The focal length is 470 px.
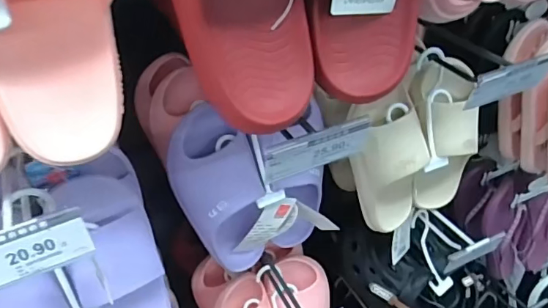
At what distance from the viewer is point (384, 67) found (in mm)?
390

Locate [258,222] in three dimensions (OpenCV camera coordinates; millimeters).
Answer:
(-21, 93, 646)

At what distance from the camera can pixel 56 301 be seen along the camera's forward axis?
0.48 m

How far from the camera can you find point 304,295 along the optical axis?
0.81 metres

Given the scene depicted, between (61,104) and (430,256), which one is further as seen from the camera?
(430,256)

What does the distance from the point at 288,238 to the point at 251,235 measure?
0.301ft

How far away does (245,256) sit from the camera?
2.273 ft

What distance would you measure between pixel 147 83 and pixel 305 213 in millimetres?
293

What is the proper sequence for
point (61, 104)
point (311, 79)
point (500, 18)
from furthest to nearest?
point (500, 18) → point (311, 79) → point (61, 104)

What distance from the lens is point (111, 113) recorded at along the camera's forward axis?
0.35 meters

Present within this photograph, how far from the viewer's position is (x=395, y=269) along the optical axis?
0.84 m

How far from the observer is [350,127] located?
0.42m

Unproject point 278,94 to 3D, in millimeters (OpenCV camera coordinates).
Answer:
(4, -46, 369)

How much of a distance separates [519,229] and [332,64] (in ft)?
2.57

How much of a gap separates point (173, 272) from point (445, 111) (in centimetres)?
61.4

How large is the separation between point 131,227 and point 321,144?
0.766 ft

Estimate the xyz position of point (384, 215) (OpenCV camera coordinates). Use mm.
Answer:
(164, 90, 700)

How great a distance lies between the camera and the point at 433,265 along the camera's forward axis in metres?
0.85

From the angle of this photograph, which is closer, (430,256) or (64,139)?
(64,139)

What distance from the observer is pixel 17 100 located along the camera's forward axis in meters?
0.32

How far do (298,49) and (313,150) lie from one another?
0.09m

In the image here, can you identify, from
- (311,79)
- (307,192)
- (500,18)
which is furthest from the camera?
(500,18)

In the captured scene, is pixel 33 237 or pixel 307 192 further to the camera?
pixel 307 192
